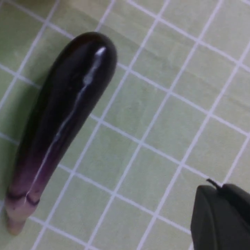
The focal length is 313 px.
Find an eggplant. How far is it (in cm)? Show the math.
Location: (64, 121)
Endpoints: (4, 205), (103, 34)
Size in pixels = √((103 − 4)² + (205 − 34)²) = 198 px
True size ≈ 14.6 cm
Distance from the camera = focal length × true size / size in pixels = 313 × 14.6 / 198 = 23.1 cm
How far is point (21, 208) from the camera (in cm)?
23.2
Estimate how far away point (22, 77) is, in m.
0.263
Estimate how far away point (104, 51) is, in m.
0.222
